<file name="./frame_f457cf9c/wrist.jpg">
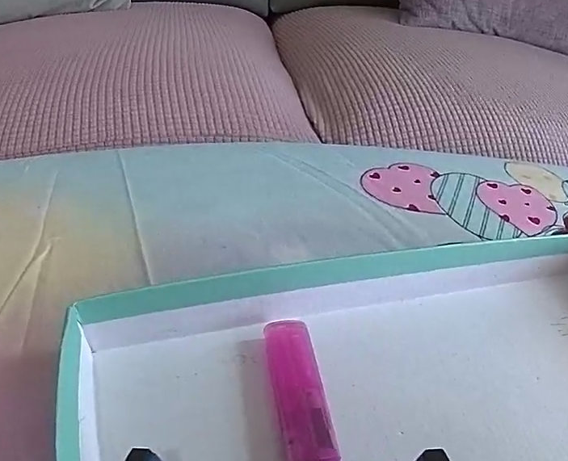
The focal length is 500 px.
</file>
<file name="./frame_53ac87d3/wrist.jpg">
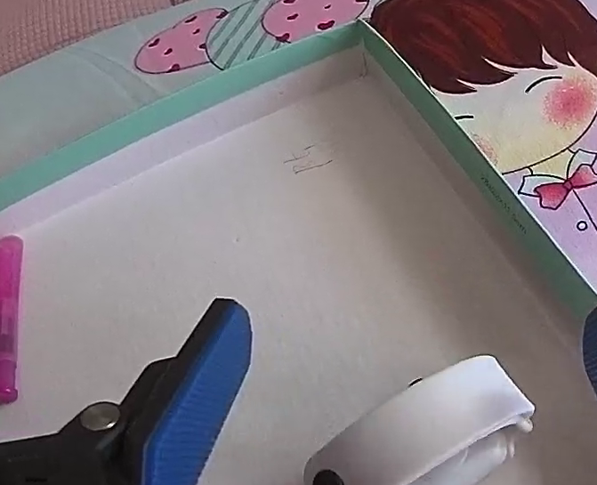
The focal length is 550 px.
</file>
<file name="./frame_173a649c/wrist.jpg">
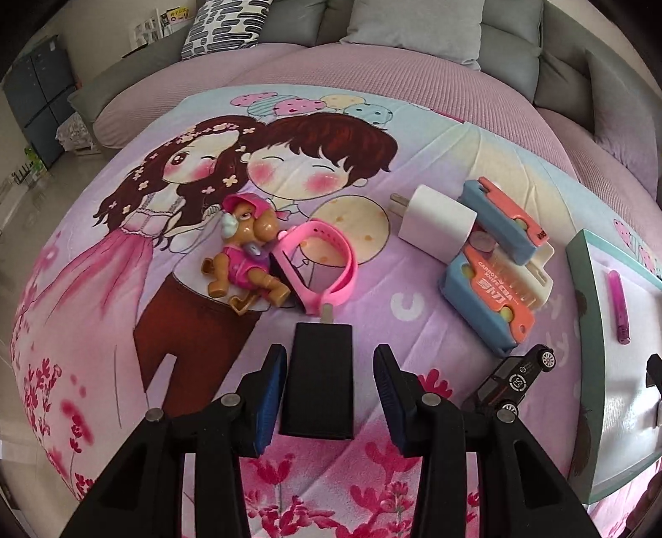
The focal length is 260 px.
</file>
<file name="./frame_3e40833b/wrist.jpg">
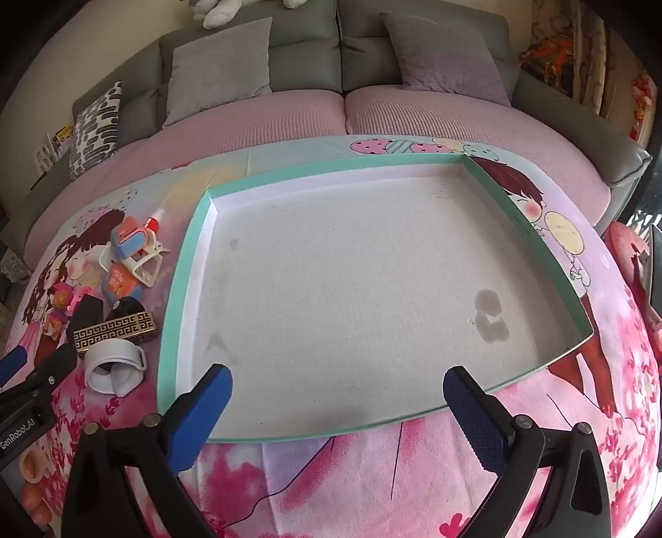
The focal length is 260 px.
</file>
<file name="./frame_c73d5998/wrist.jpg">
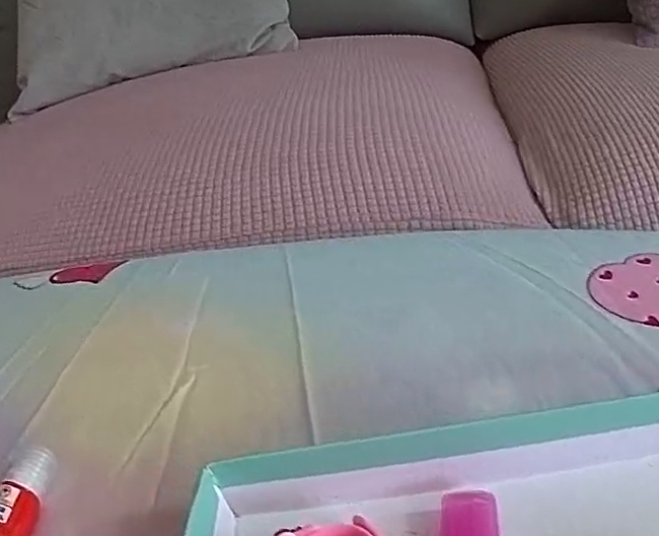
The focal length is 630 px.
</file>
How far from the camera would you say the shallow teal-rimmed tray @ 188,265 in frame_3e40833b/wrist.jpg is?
Maybe 18.3 cm.

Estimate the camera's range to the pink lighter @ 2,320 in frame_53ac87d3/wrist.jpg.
About 21.3 cm from the camera.

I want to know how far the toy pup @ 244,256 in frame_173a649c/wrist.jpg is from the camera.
Estimated at 14.6 cm.

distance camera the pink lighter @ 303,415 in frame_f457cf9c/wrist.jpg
17.5 cm, roughly.

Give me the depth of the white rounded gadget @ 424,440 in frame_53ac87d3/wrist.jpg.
The depth is 11.4 cm.

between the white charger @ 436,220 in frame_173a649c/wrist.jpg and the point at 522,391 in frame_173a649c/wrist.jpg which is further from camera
It would be the white charger @ 436,220 in frame_173a649c/wrist.jpg.

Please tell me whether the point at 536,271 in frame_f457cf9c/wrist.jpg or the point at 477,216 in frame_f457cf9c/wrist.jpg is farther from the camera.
The point at 477,216 in frame_f457cf9c/wrist.jpg.

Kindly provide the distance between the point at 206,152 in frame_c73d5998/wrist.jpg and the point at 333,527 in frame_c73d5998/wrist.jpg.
That's roughly 39.4 cm.

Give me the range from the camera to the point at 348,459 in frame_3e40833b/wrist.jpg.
Depth: 11.9 cm.

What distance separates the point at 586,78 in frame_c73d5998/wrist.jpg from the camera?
56.6 cm or so.

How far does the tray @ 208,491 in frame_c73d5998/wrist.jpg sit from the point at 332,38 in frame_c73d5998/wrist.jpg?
About 74.9 cm apart.

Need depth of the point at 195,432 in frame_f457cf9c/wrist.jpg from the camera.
The point at 195,432 in frame_f457cf9c/wrist.jpg sits about 17.5 cm away.

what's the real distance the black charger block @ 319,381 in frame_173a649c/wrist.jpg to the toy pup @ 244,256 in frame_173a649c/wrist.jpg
Looks like 8.5 cm.

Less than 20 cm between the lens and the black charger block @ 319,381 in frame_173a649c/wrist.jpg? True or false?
True.

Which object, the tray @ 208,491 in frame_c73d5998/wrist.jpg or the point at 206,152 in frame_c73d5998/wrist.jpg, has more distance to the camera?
The more distant is the point at 206,152 in frame_c73d5998/wrist.jpg.

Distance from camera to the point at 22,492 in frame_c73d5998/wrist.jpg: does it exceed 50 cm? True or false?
False.

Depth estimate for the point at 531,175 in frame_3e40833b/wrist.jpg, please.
Depth: 26.3 cm.

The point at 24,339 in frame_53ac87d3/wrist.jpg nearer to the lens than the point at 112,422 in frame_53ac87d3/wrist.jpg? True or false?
False.

